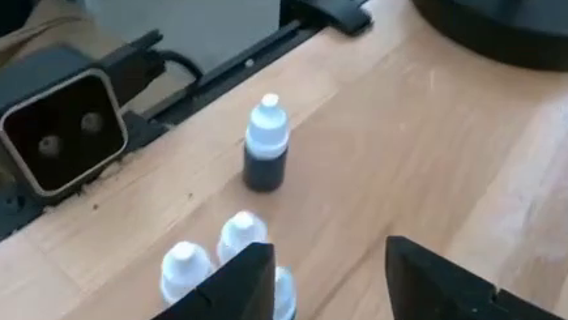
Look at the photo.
> Horizontal and vertical move so the jaws point at the small white-capped bottle at 188,268 in centimeters?
4.0 cm to the left and 1.1 cm down.
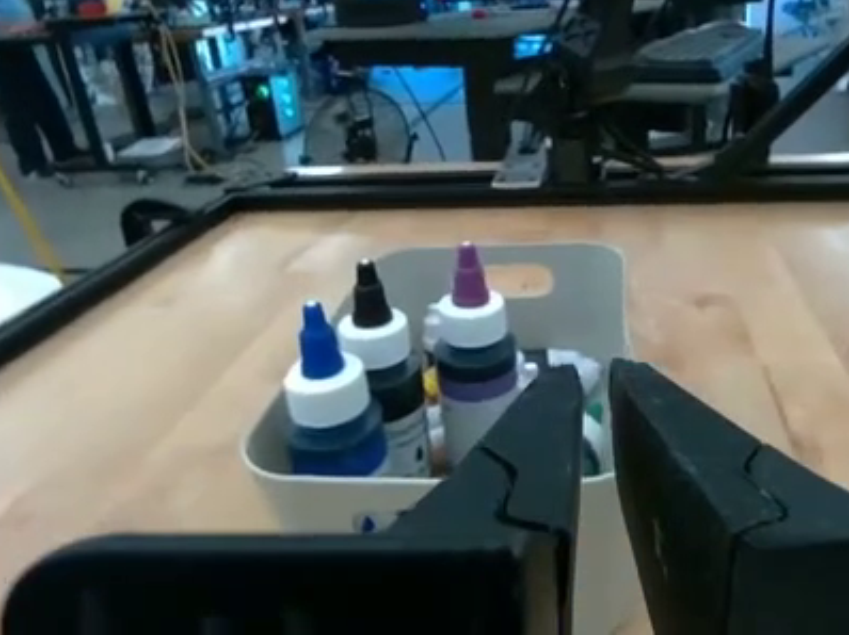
> Horizontal and vertical move so the jaws point at the white cap at 327,401 in centimeters?
7.5 cm to the left and 6.6 cm down.
